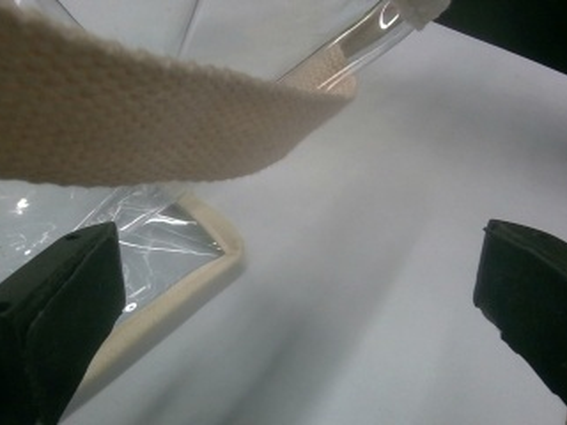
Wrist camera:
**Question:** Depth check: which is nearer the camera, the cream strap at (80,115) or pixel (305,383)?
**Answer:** The cream strap at (80,115)

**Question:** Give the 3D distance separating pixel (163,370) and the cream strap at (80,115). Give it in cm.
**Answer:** 12.2 cm

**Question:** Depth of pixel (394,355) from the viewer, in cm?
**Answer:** 17.1 cm

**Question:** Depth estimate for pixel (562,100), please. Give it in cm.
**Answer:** 44.9 cm

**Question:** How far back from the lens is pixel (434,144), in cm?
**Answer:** 31.0 cm

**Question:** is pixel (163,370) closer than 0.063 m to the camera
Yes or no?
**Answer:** No

